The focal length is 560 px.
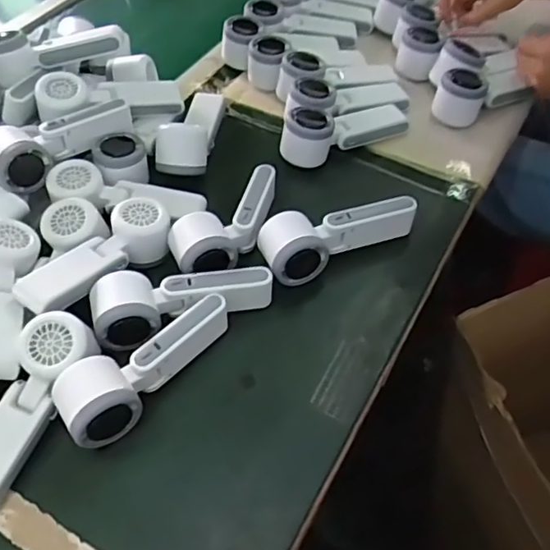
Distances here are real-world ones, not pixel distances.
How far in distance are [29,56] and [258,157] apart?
29.5cm

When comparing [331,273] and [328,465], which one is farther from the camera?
[331,273]

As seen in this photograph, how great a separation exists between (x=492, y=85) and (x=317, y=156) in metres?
0.247

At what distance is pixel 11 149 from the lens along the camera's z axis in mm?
576

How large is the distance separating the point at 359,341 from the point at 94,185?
0.325 m

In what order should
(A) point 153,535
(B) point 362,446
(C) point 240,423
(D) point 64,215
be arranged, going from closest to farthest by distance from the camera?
(A) point 153,535 → (C) point 240,423 → (D) point 64,215 → (B) point 362,446

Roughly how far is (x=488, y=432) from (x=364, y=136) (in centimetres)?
38.2

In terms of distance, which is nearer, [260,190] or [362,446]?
[260,190]

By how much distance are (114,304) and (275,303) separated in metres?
0.153

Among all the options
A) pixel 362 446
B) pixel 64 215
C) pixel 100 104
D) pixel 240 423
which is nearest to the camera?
pixel 240 423

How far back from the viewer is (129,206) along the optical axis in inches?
22.33

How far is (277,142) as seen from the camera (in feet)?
2.284

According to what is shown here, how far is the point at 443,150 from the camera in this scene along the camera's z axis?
741 millimetres

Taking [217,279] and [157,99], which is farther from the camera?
[157,99]

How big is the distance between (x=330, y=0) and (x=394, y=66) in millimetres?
168

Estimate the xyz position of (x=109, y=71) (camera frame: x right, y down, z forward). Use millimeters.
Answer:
(-215, -265, 737)

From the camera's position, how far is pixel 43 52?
0.666 m

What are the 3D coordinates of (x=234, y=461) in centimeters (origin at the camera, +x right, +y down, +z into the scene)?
(-3.3, 15.4, 46.4)

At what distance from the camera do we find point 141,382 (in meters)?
0.488

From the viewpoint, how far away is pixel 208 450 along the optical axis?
0.471 m

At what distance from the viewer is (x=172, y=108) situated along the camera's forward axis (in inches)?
27.80

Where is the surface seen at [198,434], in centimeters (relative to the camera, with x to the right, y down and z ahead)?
(-6.5, 13.6, 47.9)

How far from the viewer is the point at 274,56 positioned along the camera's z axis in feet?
2.385
